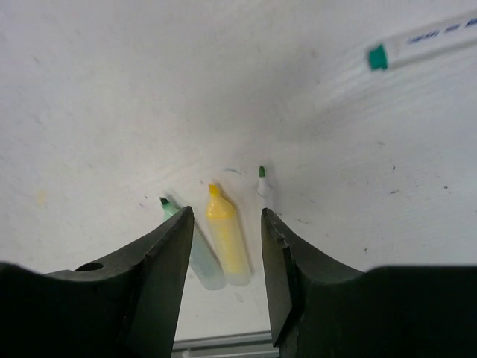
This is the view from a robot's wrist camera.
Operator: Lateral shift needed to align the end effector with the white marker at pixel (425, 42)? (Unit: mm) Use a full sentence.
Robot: The arm's lateral step to align the jaws with the white marker at pixel (425, 42) is 97 mm to the right.
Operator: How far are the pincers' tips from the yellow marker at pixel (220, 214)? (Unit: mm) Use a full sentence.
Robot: Right now, the yellow marker at pixel (220, 214) is 65 mm from the gripper tips.
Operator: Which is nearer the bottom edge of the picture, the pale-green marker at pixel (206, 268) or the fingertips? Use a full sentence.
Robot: The pale-green marker at pixel (206, 268) is nearer the bottom of the picture than the fingertips.
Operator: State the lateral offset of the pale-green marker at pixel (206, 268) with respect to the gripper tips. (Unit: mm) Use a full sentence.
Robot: The sideways correction needed to align the end effector with the pale-green marker at pixel (206, 268) is 24 mm to the left.
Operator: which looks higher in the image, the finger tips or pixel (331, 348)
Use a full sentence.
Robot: The finger tips are higher in the image.
